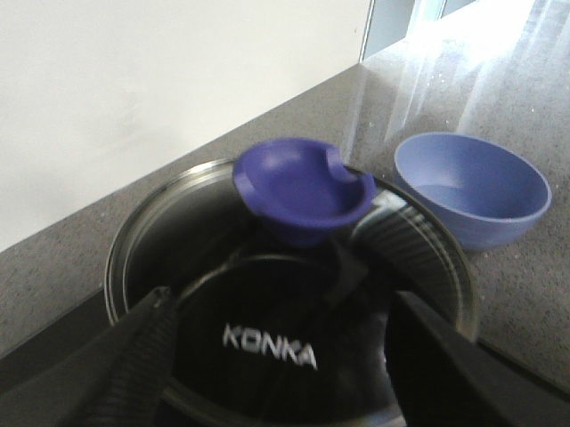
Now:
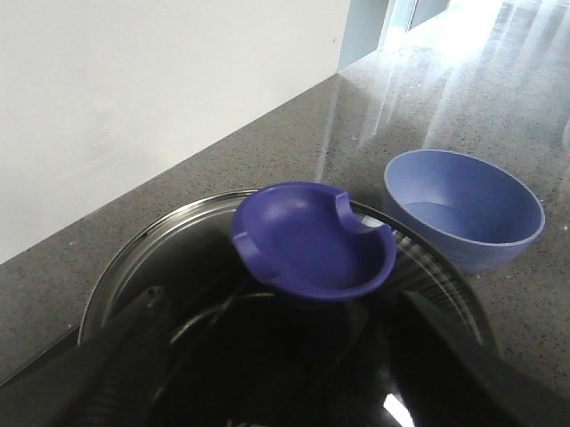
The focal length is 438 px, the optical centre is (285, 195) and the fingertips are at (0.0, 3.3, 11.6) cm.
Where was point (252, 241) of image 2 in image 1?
[252, 183]
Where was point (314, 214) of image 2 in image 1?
[308, 166]
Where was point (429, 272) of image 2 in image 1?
[420, 231]
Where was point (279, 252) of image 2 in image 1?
[274, 193]
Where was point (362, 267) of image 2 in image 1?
[346, 207]
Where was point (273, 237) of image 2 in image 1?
[271, 183]
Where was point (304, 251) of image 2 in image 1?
[296, 195]
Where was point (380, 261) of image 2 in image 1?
[362, 201]
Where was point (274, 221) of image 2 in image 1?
[272, 169]
